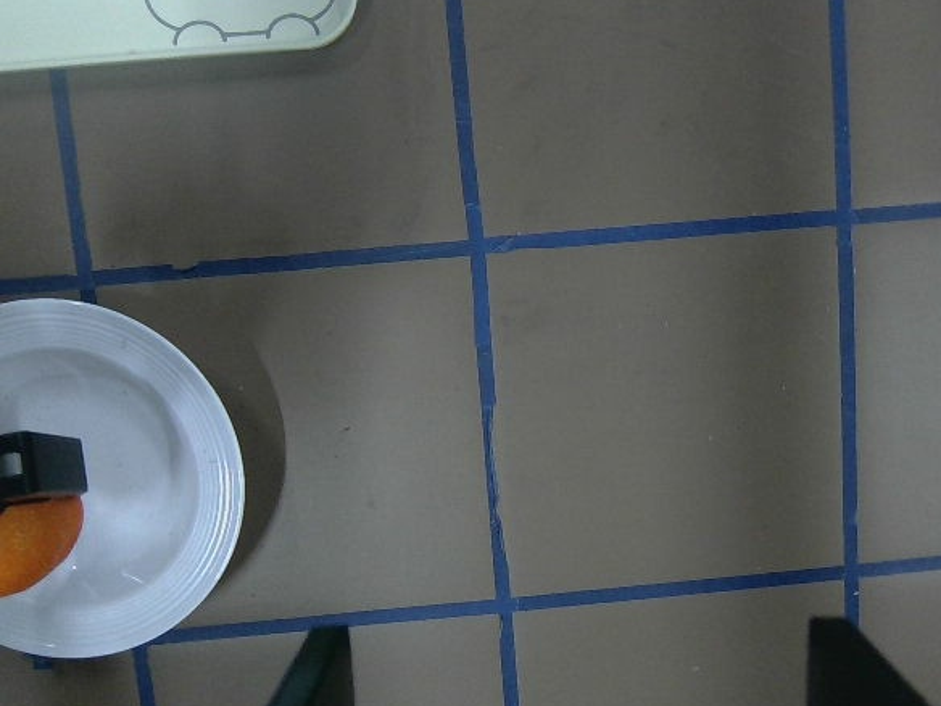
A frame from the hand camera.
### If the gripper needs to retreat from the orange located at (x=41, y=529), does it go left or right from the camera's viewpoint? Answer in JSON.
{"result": "right"}

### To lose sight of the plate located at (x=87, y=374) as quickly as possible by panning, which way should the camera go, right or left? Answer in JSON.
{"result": "right"}

